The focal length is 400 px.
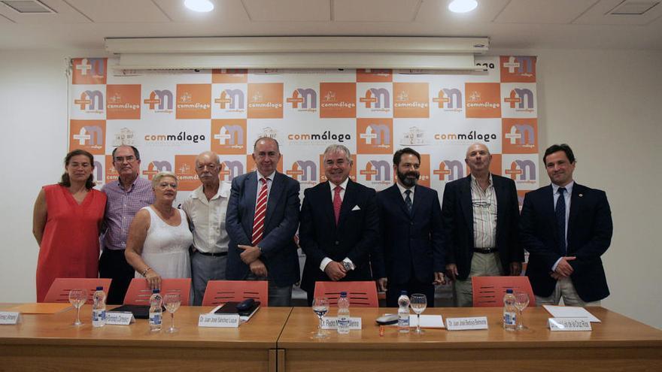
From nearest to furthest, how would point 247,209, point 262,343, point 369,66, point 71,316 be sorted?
point 262,343, point 71,316, point 247,209, point 369,66

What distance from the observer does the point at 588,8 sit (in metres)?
3.24

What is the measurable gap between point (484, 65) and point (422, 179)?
127 centimetres

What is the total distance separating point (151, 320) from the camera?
6.31ft

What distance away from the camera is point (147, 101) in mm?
3967

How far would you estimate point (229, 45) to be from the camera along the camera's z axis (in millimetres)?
3828

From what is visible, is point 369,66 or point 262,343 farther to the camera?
point 369,66

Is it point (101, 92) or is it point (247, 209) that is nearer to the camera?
point (247, 209)

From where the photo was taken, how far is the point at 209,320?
6.54 ft

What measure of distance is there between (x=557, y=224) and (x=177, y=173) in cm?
333

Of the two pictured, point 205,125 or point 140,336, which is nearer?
point 140,336

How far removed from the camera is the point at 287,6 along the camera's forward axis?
323 cm

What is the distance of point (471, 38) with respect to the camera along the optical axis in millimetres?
3803

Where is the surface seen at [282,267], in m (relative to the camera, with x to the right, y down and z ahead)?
(-0.36, 0.61, 3.01)

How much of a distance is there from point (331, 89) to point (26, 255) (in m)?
3.50

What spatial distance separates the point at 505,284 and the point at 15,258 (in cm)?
457

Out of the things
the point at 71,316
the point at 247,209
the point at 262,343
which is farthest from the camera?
the point at 247,209

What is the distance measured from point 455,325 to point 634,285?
3209mm

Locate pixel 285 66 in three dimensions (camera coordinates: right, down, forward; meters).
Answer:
(-0.43, -1.14, 3.85)

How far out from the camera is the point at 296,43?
149 inches

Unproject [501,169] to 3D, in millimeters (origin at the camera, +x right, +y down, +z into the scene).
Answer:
(1633, -159, 3865)

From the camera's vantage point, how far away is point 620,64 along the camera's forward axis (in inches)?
161

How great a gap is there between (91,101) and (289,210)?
246cm
